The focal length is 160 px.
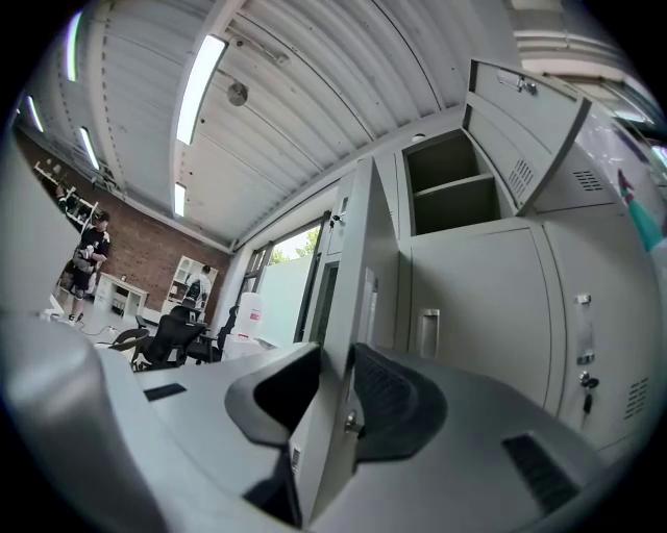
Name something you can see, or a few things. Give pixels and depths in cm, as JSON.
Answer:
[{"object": "door", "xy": [360, 272], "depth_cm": 11.8}]

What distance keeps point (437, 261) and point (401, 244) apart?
0.328 ft

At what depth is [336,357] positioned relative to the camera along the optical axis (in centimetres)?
10.4

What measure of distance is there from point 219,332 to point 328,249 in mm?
2126

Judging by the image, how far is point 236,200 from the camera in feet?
8.068

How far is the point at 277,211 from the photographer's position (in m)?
2.391

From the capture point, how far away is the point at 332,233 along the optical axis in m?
0.579

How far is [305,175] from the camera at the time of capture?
1887 mm

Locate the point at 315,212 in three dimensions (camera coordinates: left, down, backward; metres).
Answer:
(0.315, -0.772, -2.122)

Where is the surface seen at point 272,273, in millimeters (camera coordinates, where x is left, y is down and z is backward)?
(1150, 95, -2651)

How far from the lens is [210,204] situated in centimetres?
260.8

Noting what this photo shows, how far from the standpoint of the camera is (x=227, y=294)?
3187mm

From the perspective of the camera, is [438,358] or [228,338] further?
[228,338]

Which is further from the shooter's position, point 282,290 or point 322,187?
point 282,290

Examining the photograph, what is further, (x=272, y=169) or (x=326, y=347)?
(x=272, y=169)

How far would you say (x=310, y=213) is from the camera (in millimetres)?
2154

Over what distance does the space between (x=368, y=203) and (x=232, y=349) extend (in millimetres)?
1690

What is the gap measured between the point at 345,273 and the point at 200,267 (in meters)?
4.861
